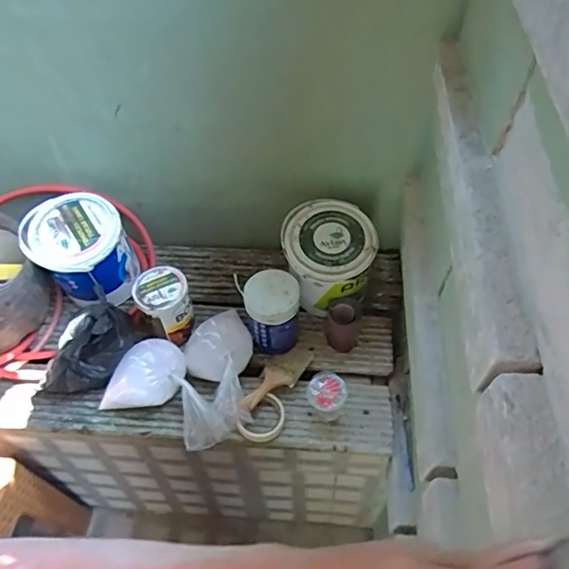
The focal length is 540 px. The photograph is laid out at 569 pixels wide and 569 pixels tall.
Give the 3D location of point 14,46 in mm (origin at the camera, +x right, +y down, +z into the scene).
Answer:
(-521, -458, 1039)

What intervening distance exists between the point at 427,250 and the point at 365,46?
0.368m

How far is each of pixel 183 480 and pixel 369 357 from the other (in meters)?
0.512

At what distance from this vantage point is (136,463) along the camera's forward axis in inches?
46.73

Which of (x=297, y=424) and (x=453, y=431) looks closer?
(x=453, y=431)

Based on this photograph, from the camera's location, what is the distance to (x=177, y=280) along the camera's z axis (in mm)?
1092

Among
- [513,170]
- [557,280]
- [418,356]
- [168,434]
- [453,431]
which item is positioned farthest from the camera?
[168,434]

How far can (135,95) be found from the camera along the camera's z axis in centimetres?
114.4

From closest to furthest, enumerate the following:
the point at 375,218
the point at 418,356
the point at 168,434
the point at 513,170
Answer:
the point at 513,170 → the point at 418,356 → the point at 168,434 → the point at 375,218

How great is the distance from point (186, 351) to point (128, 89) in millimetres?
562

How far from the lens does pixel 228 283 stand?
4.244 feet

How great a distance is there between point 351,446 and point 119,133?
81.9 centimetres

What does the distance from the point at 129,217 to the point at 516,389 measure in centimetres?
95.0

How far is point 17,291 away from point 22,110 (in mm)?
390

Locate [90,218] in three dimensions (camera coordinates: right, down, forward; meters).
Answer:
(-0.401, -0.136, 1.115)

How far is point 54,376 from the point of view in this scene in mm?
1045

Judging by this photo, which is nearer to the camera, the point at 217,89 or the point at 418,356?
the point at 418,356

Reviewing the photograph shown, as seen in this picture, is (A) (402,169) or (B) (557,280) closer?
(B) (557,280)

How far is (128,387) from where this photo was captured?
1033 millimetres

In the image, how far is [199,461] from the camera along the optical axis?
1167 millimetres

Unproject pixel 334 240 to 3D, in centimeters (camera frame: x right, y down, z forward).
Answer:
(9.9, -8.9, 108.0)

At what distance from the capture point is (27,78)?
110.0 centimetres

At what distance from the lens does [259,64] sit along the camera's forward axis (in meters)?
1.041
